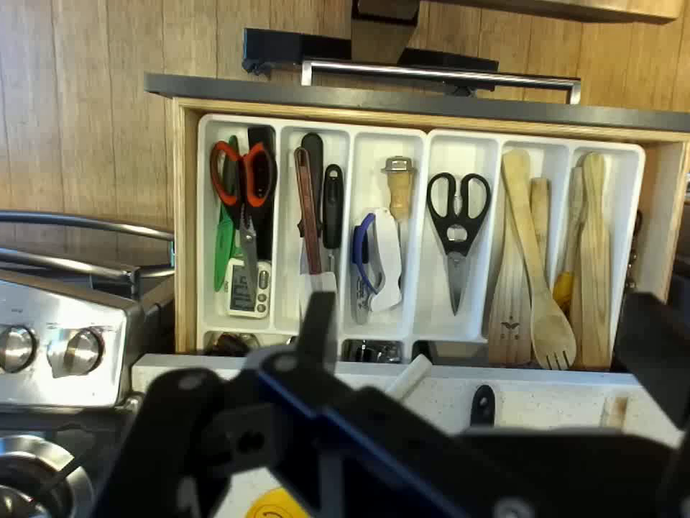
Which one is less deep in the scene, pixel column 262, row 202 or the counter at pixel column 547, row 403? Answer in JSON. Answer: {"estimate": "counter at pixel column 547, row 403"}
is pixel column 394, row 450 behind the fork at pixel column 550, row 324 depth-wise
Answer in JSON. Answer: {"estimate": false}
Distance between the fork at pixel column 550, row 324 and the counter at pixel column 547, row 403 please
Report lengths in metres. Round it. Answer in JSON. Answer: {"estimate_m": 0.14}
